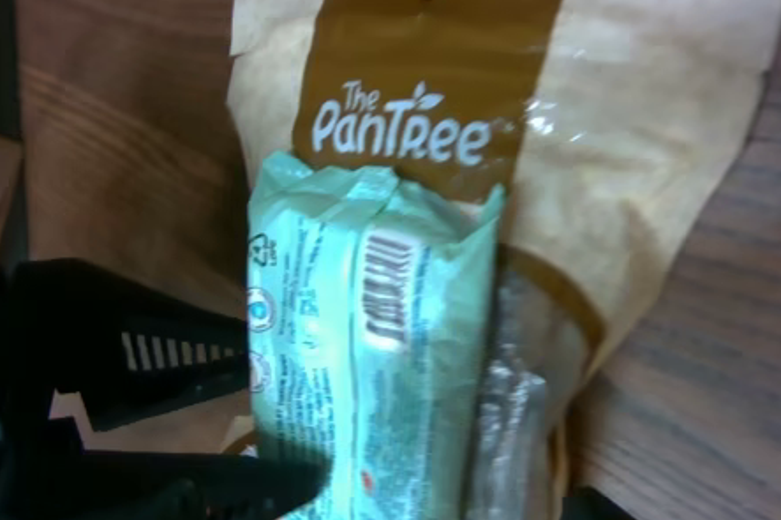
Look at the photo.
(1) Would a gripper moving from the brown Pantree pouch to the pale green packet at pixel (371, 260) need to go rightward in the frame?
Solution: No.
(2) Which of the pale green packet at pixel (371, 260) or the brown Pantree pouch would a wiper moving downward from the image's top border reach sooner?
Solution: The brown Pantree pouch.
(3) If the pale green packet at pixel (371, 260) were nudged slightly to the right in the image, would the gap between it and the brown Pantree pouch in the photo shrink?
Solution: Yes.
